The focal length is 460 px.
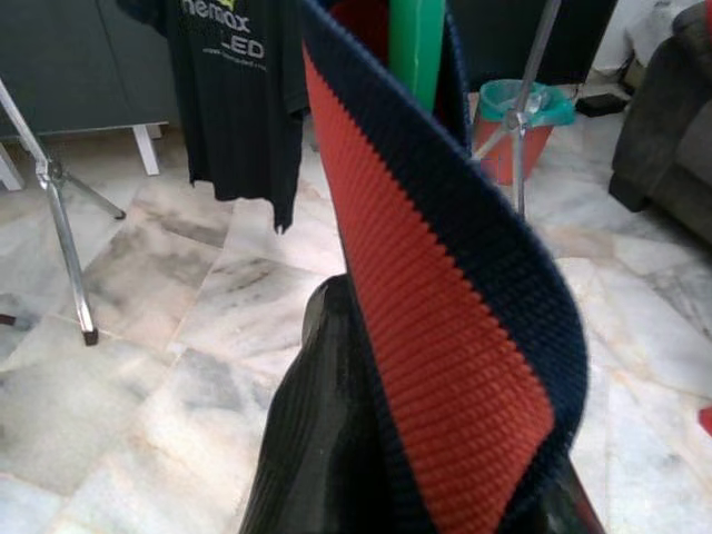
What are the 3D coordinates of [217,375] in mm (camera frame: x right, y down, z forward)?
(-289, 217, 904)

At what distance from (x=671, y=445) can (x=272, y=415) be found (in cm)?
106.4

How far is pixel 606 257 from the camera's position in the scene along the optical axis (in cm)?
122.7

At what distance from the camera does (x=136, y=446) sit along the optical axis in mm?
801

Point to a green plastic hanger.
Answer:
(416, 45)

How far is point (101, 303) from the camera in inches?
39.85

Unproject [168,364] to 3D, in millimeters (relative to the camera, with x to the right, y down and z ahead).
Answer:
(-394, 198, 916)

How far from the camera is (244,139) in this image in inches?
36.25

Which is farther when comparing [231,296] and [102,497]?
[231,296]

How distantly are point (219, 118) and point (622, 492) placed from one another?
104.1 centimetres

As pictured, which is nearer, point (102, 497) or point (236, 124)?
point (102, 497)

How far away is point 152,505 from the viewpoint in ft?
2.419

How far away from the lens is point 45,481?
754 millimetres

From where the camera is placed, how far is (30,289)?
1.024 m

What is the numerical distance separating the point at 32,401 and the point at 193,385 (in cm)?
29.5

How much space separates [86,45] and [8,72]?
7.18 inches

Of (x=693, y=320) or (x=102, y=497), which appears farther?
(x=693, y=320)

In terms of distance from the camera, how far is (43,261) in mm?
1086
